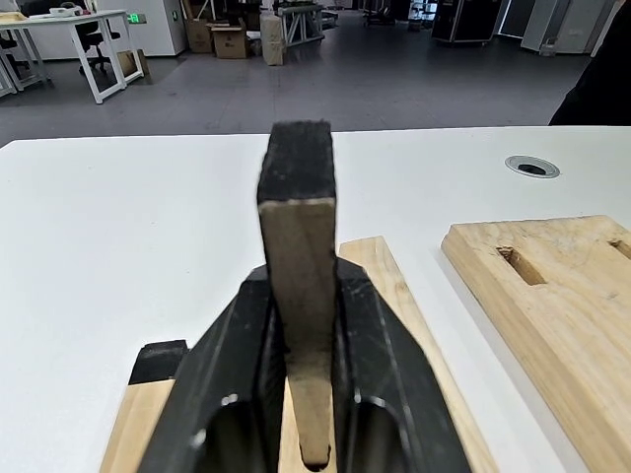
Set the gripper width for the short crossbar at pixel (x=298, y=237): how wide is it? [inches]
0.5in
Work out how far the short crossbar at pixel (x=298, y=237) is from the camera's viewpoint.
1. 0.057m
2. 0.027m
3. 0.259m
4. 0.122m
1.
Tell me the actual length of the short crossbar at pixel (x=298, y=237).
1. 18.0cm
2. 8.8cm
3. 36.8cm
2.
